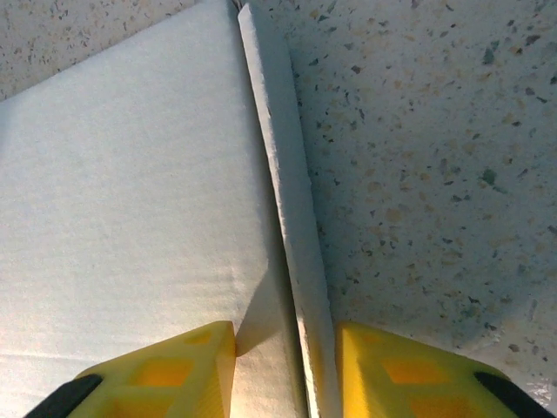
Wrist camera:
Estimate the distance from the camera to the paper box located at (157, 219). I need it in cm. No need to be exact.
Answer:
roughly 10 cm
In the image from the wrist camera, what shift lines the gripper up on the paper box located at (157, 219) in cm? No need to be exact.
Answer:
left 4 cm, up 3 cm
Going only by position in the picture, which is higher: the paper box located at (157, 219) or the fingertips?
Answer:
the paper box located at (157, 219)
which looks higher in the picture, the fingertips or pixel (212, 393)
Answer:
the fingertips
